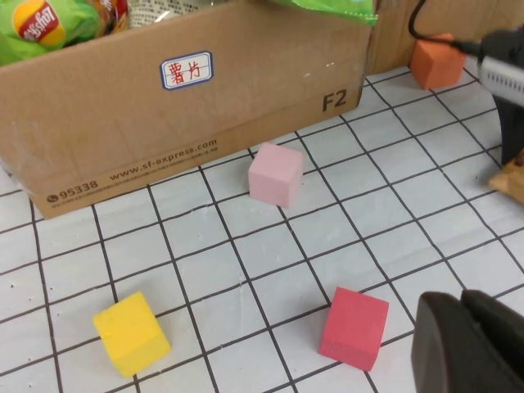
Give me the depth of the orange cube.
Answer: The orange cube is at a depth of 47.4 cm.
narrower than 12 cm, the orange cube? Reply YES or NO.
Answer: YES
